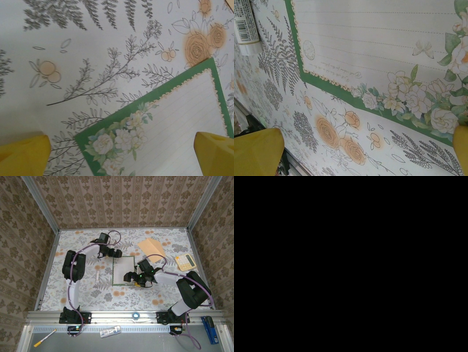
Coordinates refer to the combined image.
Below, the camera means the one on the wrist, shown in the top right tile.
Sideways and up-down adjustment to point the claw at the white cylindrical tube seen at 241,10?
left 154 mm and up 49 mm

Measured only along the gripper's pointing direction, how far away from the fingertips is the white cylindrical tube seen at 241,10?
152 mm

